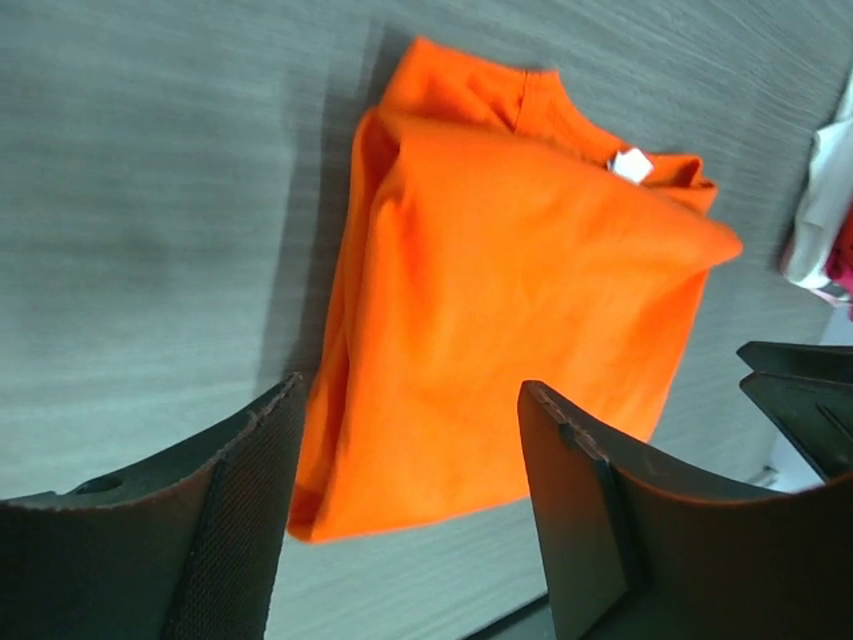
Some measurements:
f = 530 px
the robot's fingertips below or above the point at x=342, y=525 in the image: above
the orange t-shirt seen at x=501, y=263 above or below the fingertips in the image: above
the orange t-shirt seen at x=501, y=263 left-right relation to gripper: right
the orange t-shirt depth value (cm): 22
